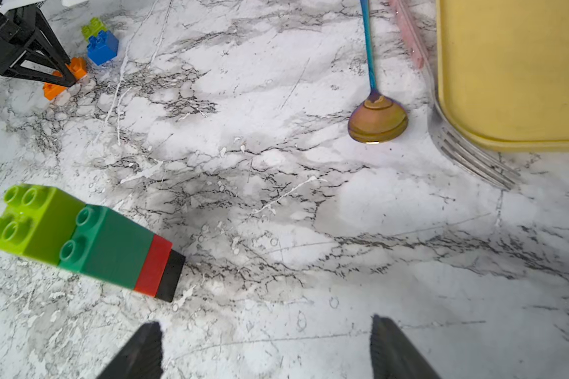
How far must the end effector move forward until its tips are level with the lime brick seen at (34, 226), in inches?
2.4 inches
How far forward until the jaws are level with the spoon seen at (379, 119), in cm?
15.1 centimeters
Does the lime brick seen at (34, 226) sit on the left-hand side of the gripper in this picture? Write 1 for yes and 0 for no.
1
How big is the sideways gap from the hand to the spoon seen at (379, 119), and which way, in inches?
3.0 inches to the right
